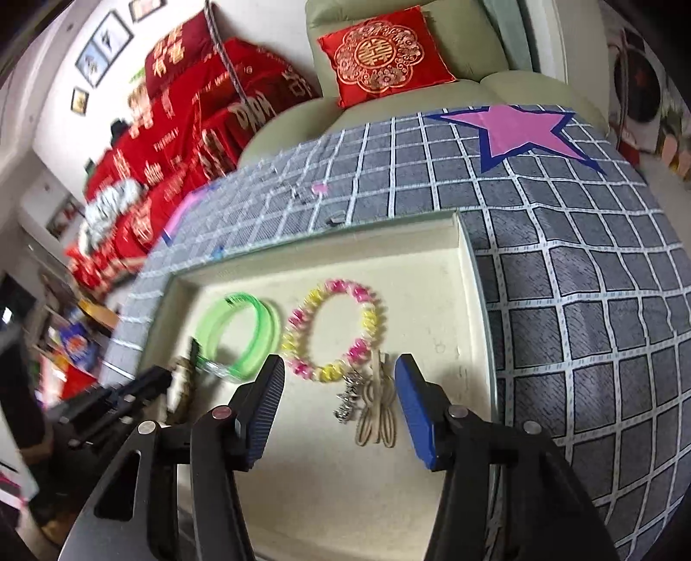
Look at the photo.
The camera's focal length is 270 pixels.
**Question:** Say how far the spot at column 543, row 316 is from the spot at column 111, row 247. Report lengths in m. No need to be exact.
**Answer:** About 2.13 meters.

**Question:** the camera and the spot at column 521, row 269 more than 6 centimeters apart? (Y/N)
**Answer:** Y.

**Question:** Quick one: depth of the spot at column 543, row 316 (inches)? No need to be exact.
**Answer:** About 5 inches.

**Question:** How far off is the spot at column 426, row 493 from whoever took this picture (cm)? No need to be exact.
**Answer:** About 10 centimeters.

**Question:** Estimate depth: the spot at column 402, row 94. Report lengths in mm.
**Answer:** About 622 millimeters.

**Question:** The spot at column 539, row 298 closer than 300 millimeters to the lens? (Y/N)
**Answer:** Y.

